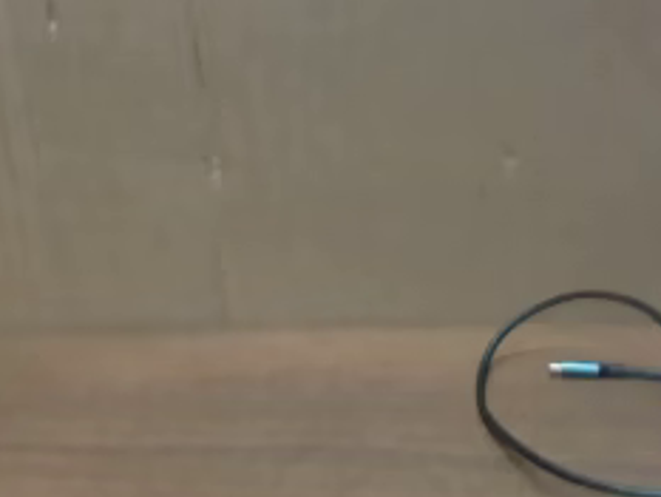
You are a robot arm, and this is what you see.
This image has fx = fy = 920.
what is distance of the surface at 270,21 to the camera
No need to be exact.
591 mm
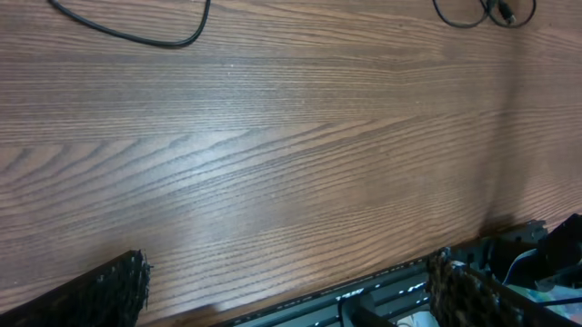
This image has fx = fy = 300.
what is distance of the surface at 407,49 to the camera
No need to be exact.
463 mm
